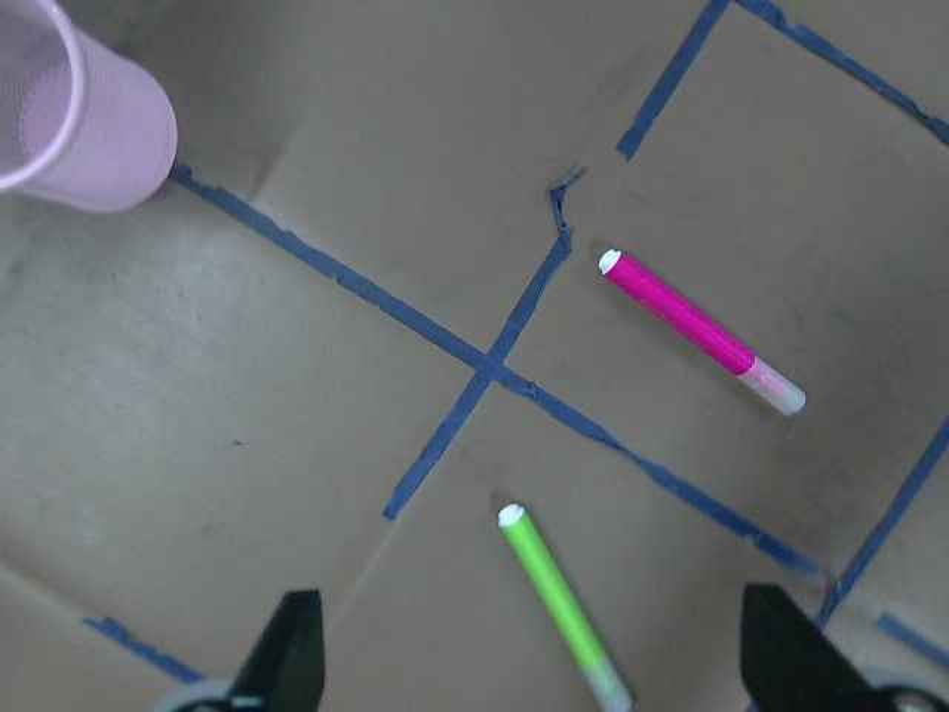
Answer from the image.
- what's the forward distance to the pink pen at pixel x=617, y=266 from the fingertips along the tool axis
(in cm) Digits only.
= 21.2
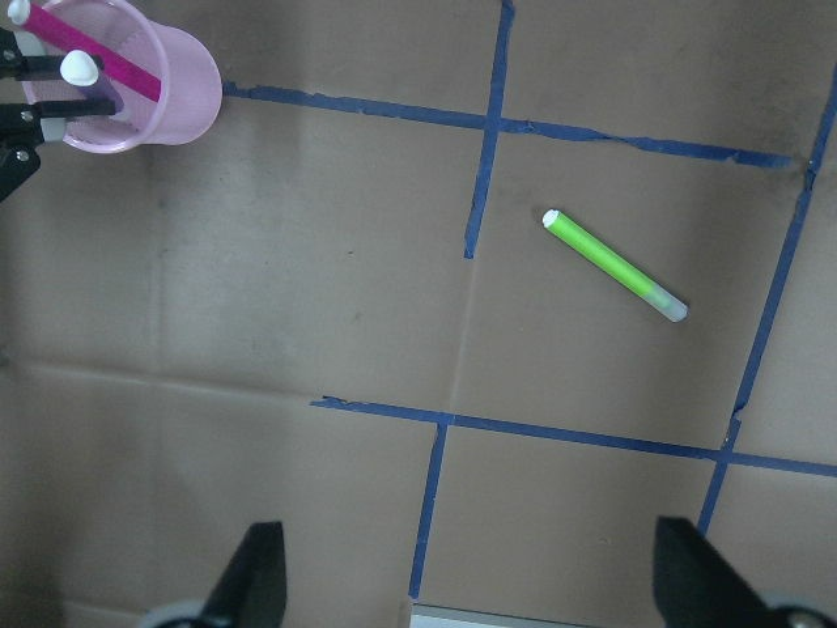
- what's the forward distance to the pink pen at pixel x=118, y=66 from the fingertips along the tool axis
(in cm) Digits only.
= 23.6
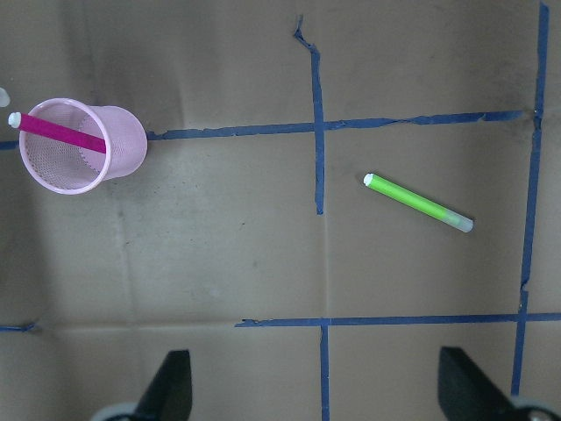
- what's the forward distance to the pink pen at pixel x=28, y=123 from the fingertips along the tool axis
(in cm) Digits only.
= 21.7
